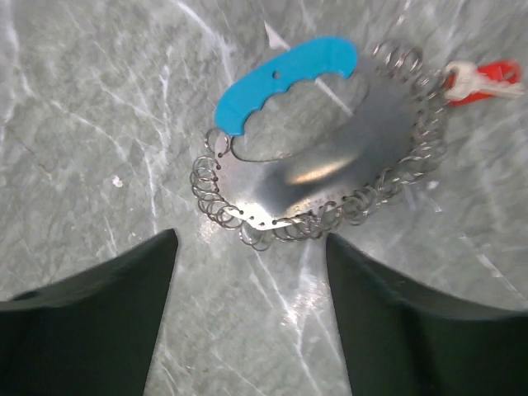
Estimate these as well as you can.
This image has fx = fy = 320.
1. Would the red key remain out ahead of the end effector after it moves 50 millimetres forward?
yep
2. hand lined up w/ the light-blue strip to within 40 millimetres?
yep
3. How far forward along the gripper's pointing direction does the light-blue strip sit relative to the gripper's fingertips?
144 millimetres
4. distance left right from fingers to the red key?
right: 166 millimetres
